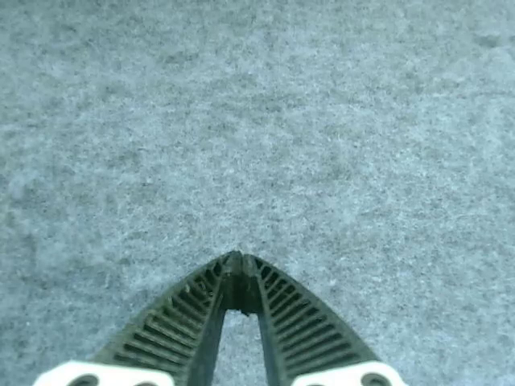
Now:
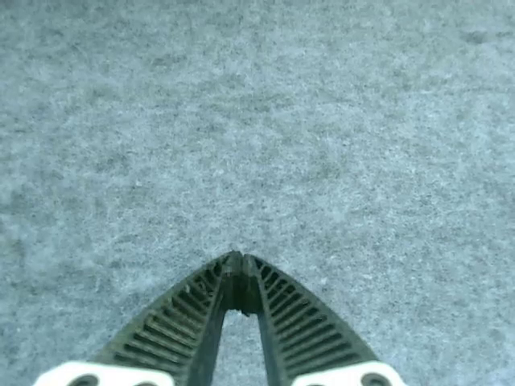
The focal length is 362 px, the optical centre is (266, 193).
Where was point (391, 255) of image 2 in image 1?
[401, 258]
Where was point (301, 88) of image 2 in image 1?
[313, 88]
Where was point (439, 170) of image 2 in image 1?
[451, 173]
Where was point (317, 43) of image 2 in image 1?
[329, 44]
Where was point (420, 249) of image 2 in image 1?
[430, 253]
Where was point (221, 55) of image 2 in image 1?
[233, 54]
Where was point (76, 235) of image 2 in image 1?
[86, 230]
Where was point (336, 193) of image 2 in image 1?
[347, 195]
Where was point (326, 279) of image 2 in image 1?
[335, 280]
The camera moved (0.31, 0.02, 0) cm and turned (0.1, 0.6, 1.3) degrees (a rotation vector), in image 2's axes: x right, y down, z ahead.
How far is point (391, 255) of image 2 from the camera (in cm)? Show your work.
In image 1: (401, 258)
Lens distortion: small
Corrected for the turn = (401, 258) rotated by (-0.1, -0.6, -1.3) degrees = (398, 255)
Shift in x = 398 − 391 = 7 px, too small to triangulate
Depth ≈ 16.2 cm
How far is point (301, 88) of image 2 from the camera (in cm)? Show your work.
In image 1: (313, 88)
Lens distortion: small
Corrected for the turn = (313, 88) rotated by (-0.1, -0.6, -1.3) degrees = (307, 88)
Shift in x = 307 − 301 = 6 px, too small to triangulate
Depth ≈ 19.2 cm
